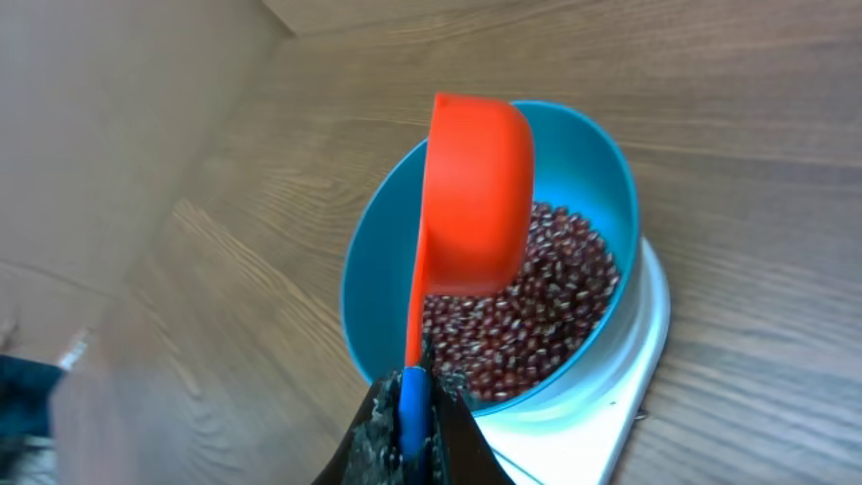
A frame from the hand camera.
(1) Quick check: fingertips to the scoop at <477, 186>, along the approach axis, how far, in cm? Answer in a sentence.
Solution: The fingertips would come level with the scoop at <477, 186> after a forward move of 3.1 cm.
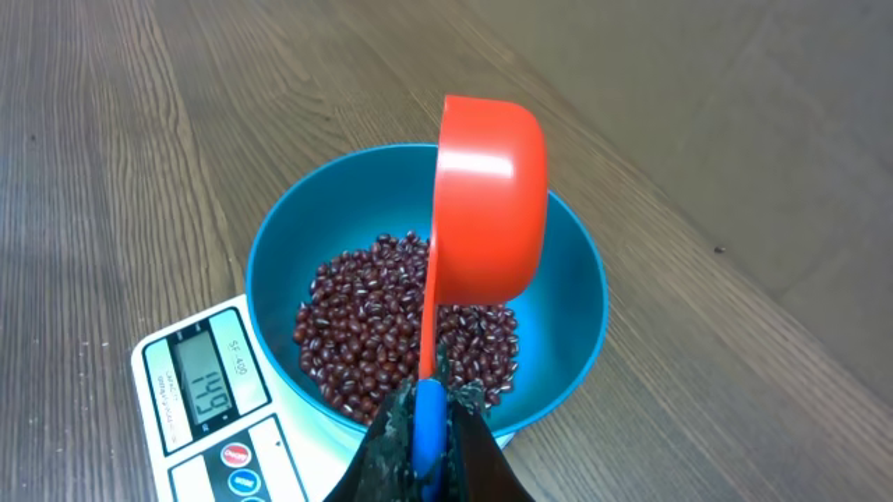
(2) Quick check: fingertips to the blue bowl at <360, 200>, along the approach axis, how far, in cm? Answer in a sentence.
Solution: The fingertips would come level with the blue bowl at <360, 200> after a forward move of 18.8 cm.
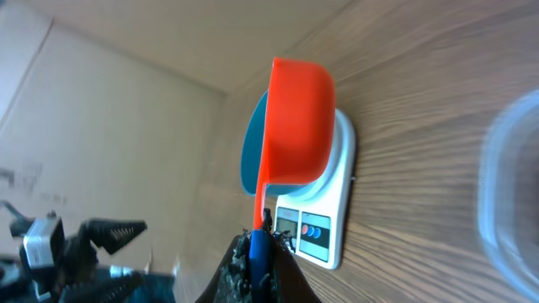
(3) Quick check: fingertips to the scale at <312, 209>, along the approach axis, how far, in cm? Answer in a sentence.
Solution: The fingertips would come level with the scale at <312, 209> after a forward move of 23.9 cm.
